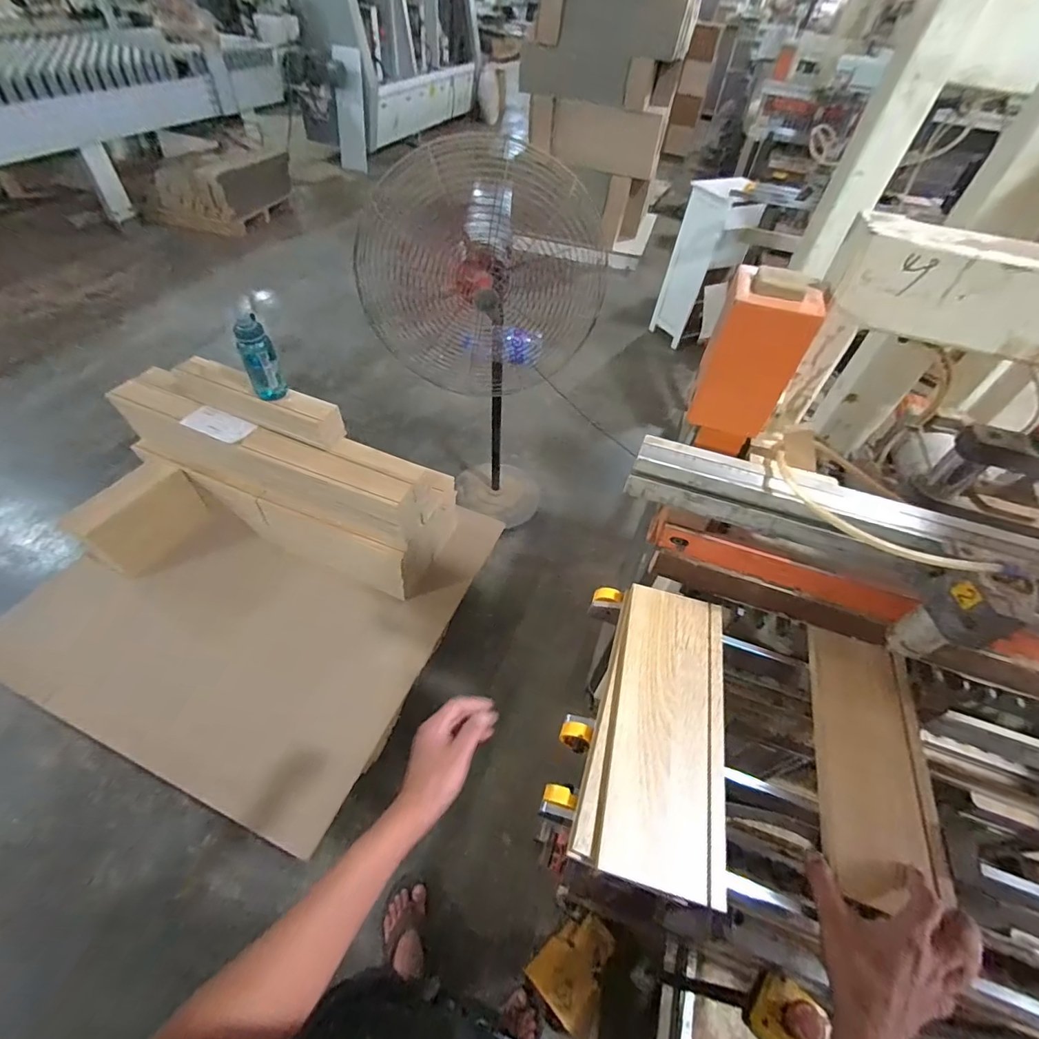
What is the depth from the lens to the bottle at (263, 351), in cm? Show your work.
Edges: (242, 314), (276, 400)
Actual size across the line of sight ~ 25.4 cm
Size in the image = sqrt((276 - 242)**2 + (400 - 314)**2) = 92 px
Focal length ~ 470 px
Depth = focal length * actual size / size in the image = 470 * 25.4 / 92 = 129.8 cm
